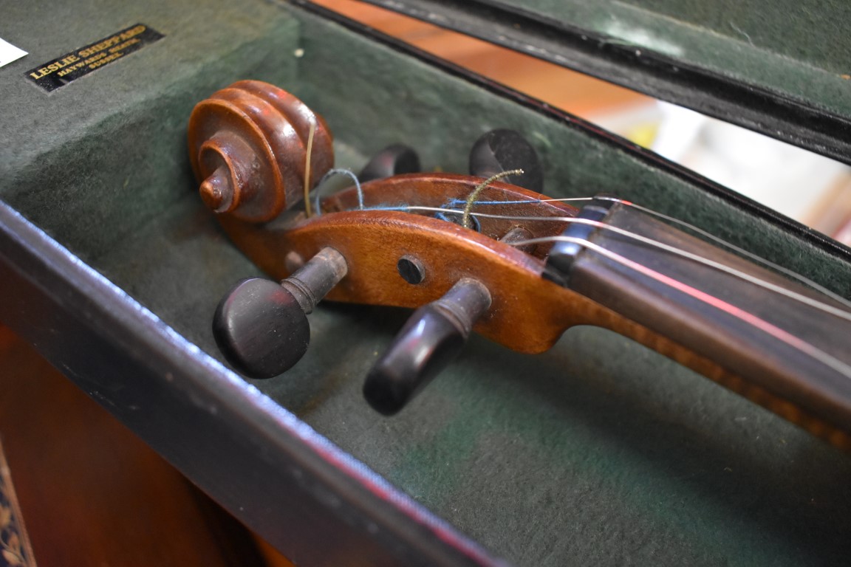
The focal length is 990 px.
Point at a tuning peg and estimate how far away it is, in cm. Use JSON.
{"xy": [425, 346], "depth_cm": 24.1}
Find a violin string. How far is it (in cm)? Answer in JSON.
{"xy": [308, 170], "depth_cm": 30.5}
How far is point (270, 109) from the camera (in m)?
0.295
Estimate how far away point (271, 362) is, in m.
0.271
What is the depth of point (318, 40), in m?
0.376
